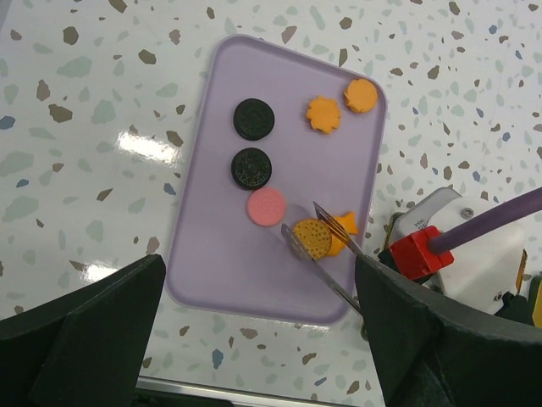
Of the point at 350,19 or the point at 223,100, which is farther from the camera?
the point at 350,19

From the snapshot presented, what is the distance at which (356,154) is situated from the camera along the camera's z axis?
411 mm

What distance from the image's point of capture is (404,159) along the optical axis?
433 millimetres

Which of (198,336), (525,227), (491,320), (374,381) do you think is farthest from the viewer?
(525,227)

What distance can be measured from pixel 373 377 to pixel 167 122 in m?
0.394

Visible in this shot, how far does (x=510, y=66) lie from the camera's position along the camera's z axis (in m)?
0.483

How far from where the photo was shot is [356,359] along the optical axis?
1.338 feet

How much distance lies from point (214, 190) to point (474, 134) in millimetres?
372

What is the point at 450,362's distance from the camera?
7.1cm

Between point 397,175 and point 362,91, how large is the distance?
117mm

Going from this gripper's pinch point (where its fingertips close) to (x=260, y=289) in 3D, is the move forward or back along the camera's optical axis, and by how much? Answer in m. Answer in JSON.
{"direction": "forward", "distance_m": 0.228}

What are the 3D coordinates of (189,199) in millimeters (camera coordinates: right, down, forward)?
(-95, -7, 359)

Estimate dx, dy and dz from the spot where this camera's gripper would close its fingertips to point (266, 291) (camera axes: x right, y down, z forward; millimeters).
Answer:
(-3, 73, 230)

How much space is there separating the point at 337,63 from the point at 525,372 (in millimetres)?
416

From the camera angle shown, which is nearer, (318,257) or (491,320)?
(491,320)

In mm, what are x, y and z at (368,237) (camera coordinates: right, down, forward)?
(117, 40, 417)

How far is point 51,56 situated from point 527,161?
628 millimetres

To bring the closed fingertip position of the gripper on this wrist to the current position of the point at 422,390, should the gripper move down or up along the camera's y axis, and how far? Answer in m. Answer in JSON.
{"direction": "down", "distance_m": 0.023}

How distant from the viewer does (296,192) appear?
1.278 feet

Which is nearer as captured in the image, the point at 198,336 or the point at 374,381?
the point at 198,336

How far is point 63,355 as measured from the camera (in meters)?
0.076

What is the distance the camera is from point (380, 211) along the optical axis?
1.384 feet

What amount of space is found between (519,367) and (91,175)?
0.370 m

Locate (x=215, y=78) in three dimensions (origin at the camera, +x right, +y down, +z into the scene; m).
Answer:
(-0.068, -0.143, 0.370)

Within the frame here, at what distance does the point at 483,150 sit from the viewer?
1.532ft

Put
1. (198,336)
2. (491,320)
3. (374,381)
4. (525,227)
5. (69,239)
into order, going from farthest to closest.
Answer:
(525,227), (374,381), (198,336), (69,239), (491,320)

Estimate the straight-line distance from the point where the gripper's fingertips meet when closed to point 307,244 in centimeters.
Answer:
23.2
